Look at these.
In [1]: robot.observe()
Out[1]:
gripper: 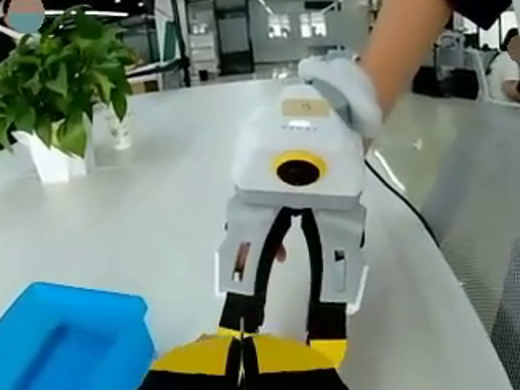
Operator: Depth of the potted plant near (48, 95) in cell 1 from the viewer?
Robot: approximately 478 millimeters
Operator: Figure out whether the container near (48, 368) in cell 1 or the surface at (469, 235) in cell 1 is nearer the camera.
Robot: the container near (48, 368) in cell 1
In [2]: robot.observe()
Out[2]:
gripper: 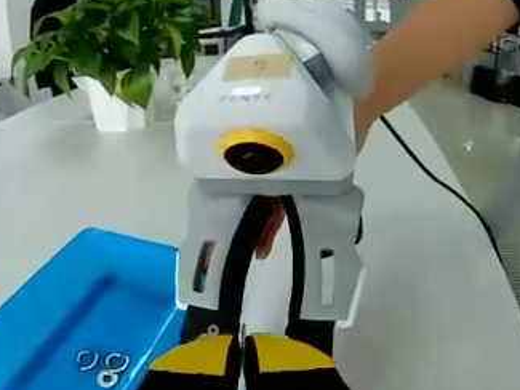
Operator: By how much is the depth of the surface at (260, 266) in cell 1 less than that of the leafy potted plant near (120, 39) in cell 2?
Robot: 290 millimeters
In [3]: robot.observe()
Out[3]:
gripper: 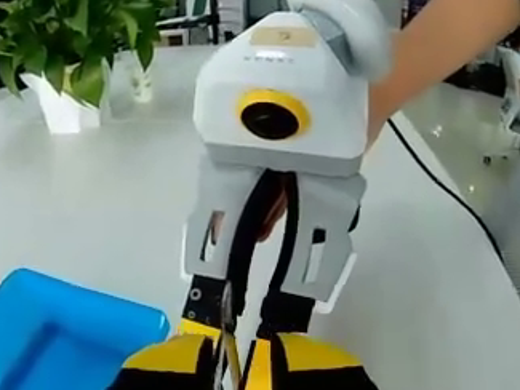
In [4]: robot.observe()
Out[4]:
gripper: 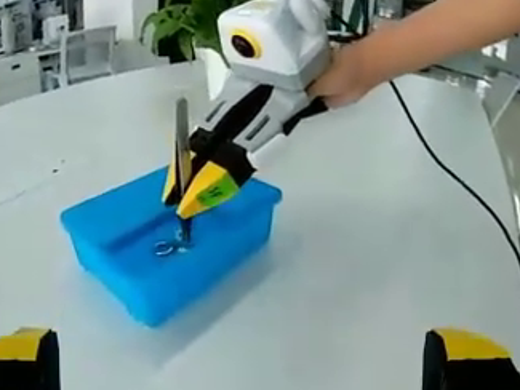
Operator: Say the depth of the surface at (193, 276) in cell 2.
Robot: approximately 161 millimeters
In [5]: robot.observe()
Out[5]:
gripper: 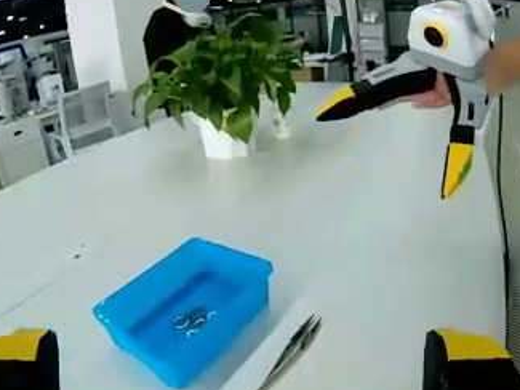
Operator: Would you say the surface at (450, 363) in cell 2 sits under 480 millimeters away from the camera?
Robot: yep
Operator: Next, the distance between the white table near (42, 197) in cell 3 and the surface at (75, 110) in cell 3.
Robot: approximately 231 millimeters
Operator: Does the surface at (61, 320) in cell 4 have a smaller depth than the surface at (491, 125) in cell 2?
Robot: yep
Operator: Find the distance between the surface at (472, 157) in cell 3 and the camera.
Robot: approximately 2522 millimeters
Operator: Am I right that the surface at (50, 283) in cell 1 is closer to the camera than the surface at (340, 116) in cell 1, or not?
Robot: nope
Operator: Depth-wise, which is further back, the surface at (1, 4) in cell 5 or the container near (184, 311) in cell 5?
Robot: the surface at (1, 4) in cell 5
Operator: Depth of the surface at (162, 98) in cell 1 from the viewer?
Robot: approximately 1470 millimeters
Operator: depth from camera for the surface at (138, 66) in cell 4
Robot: approximately 2905 millimeters
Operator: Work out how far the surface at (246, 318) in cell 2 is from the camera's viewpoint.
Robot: approximately 247 millimeters
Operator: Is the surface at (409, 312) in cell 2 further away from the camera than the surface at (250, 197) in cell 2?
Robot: yep
